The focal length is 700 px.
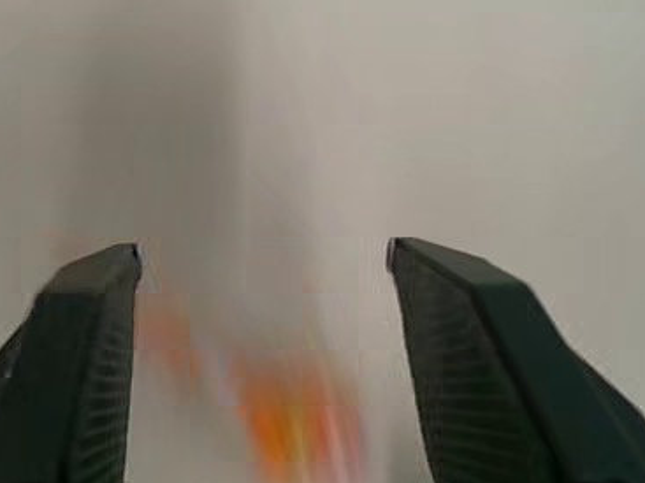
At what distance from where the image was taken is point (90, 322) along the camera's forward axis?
70mm

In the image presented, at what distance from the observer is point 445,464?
0.272ft

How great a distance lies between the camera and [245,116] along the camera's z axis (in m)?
0.190

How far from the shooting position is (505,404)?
0.068 meters

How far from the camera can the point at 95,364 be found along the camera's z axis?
6.7 centimetres

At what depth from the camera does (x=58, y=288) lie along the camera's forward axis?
0.243 ft

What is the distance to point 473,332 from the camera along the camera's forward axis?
2.97 inches

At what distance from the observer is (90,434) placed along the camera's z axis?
0.210ft

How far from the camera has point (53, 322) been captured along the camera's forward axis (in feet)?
0.228
